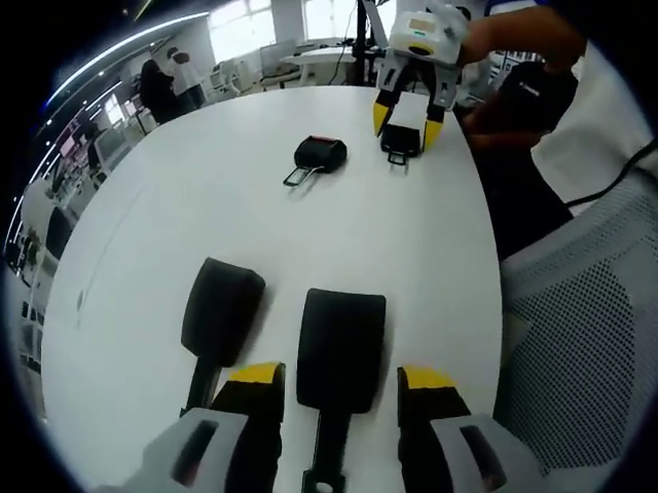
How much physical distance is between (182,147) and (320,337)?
44.8 cm

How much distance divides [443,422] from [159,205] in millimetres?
361

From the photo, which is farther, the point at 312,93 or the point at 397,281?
the point at 312,93

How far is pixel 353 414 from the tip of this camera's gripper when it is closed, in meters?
0.04

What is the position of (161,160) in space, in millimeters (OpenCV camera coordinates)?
(-354, -204, 299)

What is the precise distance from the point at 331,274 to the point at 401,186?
125 mm

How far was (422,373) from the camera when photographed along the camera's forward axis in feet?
0.30

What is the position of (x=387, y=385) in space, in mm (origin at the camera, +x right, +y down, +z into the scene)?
(34, 84, 127)

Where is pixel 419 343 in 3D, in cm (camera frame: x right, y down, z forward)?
(5.9, 5.8, 14.0)

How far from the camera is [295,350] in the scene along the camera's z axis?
142 millimetres

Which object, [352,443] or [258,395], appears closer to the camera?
[258,395]

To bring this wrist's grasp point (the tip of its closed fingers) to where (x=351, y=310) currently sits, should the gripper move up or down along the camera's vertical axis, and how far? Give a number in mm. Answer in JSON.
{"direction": "up", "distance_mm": 29}

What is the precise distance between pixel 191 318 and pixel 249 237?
0.09 metres

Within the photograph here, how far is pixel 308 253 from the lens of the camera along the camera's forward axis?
0.18 meters

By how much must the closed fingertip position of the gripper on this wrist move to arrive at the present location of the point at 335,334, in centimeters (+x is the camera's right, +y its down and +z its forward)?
(-0.4, -1.6, 0.8)

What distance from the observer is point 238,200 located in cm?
21.4

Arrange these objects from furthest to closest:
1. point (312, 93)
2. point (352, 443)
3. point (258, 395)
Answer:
point (312, 93)
point (352, 443)
point (258, 395)

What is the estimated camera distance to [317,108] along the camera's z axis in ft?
1.08

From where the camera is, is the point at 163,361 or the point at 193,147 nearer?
the point at 163,361

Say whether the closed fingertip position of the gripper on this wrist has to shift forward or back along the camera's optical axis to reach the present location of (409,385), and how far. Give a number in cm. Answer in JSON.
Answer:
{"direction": "back", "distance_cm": 3.2}

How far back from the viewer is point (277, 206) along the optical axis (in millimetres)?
206

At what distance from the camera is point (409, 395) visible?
75 mm

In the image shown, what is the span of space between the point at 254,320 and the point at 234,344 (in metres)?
0.02

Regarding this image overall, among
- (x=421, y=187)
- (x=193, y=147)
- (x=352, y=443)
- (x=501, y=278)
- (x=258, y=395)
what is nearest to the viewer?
(x=258, y=395)

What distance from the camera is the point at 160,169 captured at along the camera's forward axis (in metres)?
0.28

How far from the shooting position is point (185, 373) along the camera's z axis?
130 mm

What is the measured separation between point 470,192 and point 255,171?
0.26 m
